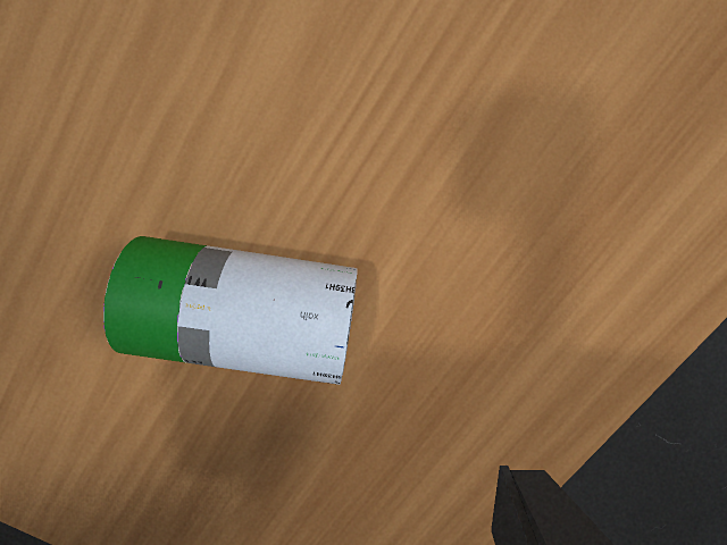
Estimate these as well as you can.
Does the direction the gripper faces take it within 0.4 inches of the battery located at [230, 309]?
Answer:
Nope.
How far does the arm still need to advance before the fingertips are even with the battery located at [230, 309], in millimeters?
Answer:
Roughly 39 millimeters ahead of the tips.
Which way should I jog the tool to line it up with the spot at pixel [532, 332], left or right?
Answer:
It's right for the spot at pixel [532, 332].
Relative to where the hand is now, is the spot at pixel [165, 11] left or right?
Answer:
The spot at pixel [165, 11]? left.
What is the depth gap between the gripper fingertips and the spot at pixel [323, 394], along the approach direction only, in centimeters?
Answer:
6.9 centimeters from the fingertips.
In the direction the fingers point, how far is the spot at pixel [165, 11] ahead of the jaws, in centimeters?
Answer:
Approximately 7.2 centimeters.
